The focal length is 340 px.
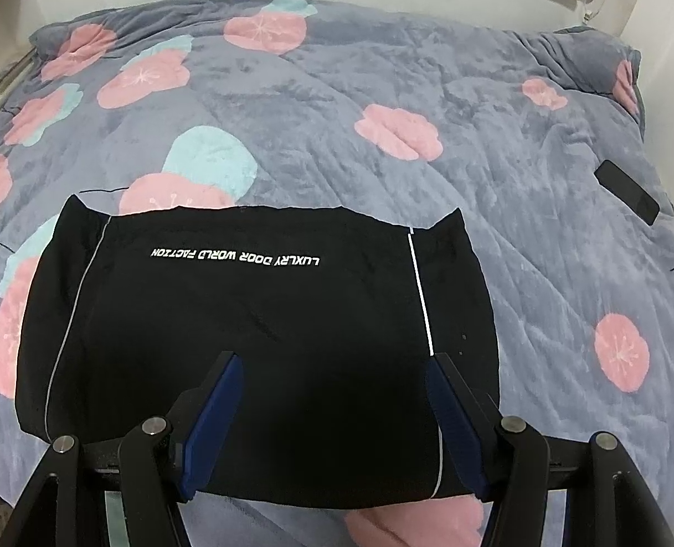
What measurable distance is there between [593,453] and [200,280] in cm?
31.2

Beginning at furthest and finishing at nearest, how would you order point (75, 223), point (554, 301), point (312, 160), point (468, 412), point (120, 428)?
point (312, 160) → point (554, 301) → point (75, 223) → point (120, 428) → point (468, 412)

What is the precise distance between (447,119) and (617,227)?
0.369m

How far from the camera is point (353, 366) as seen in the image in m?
0.282

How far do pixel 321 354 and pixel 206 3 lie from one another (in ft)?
3.159

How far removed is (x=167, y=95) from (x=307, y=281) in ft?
1.748

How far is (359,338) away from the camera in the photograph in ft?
0.960

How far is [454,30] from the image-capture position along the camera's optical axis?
64.4 centimetres

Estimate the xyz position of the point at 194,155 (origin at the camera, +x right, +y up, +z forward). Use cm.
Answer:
(-22.6, 18.5, 48.2)

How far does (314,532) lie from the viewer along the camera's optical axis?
0.253 metres

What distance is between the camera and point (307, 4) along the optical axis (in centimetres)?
67.3

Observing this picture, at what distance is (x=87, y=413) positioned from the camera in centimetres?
24.4

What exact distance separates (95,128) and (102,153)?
0.093 meters

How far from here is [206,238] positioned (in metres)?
0.321

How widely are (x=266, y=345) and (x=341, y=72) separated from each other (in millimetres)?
559

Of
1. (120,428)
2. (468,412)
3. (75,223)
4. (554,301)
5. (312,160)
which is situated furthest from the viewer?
(312,160)

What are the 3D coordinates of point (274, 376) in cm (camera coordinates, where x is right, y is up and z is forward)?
(-5.2, -8.7, 27.4)

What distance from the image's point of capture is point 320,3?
26.71 inches

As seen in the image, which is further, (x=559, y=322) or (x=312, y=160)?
(x=312, y=160)

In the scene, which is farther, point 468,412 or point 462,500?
point 462,500

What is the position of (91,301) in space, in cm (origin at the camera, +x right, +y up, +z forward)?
(-27.1, -3.2, 30.3)

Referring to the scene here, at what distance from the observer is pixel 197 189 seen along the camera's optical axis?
0.457m
